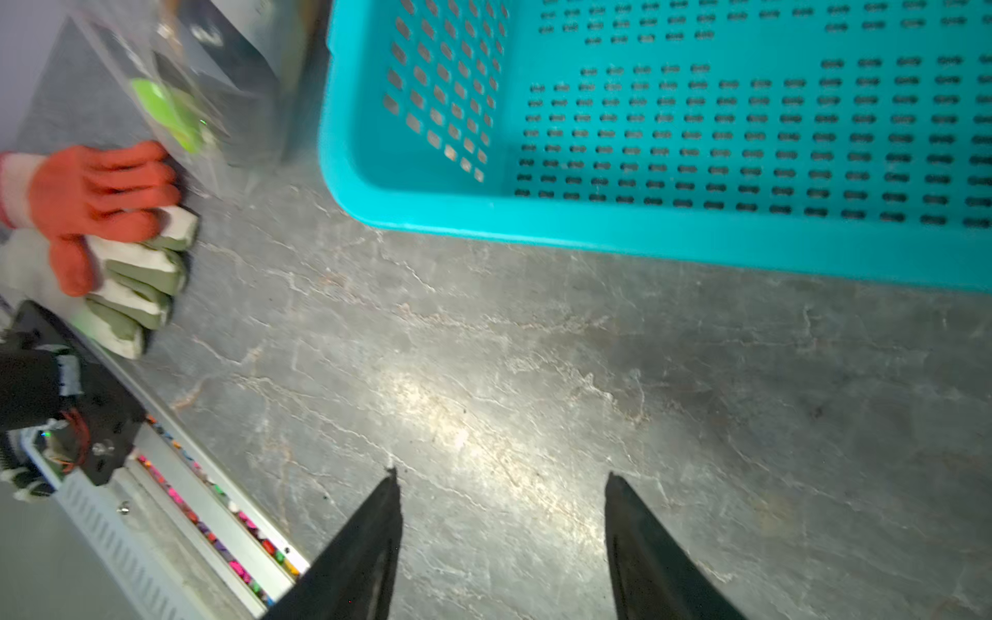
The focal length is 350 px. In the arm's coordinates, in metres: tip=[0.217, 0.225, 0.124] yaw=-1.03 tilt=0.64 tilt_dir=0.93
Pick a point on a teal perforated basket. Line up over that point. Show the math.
Teal perforated basket: at (770, 134)
Where the gripper would land: (551, 414)
Offset right in the picture ~ 0.117 m
Offset up in the picture ~ 0.139 m
Picture right, in the arm's axes = (cos(yaw), sin(yaw)) = (cos(-1.03), sin(-1.03)) = (0.515, -0.857)
Picture up, in the arm's axes = (-sin(yaw), cos(yaw)) = (0.857, 0.515)
Move = offset right * picture right + offset up * picture up = 0.117 * (0.515, -0.857) + 0.139 * (0.857, 0.515) = (0.179, -0.029) m
Goal = tip + move = (0.217, 0.225) + (0.179, -0.029) = (0.396, 0.196) m
Length of the move = sqrt(0.179**2 + (-0.029)**2) = 0.181 m
Lined up already (within 0.02 m)? 0.181 >= 0.02, so no
